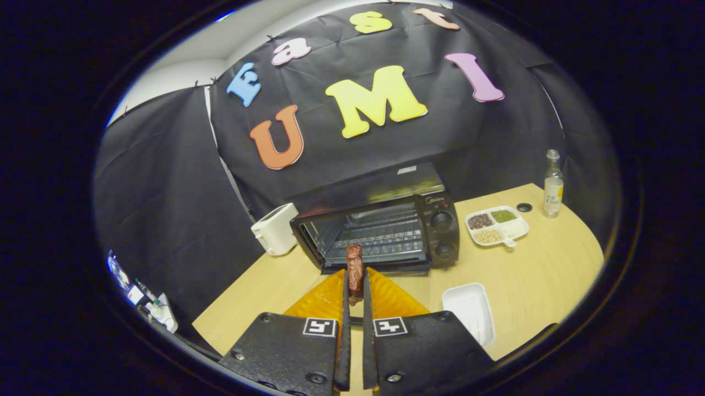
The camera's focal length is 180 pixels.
Give an estimate of the distance between the black toaster oven seen at (x=386, y=231) and the white toaster seen at (x=275, y=228).
A. 23.2 inches
B. 15.8 inches
C. 33.9 inches
D. 10.8 inches
B.
distance from camera to the white empty tray seen at (x=471, y=311)?
A. 6.9 inches
B. 10.7 inches
C. 4.4 inches
A.
Judging by depth only, is the black toaster oven seen at (x=386, y=231) nearer to the viewer than the white toaster seen at (x=275, y=228)?
A. No
B. Yes
B.
How far from the camera would you say point (x=292, y=204) is?
A. 51.7 inches
B. 15.6 inches
C. 28.4 inches
C.
I'm trying to figure out how much farther back point (x=469, y=91) is than the orange mat seen at (x=388, y=300). Any idea?
A. 22.3 inches
B. 5.6 inches
C. 14.1 inches
D. 8.9 inches
C.
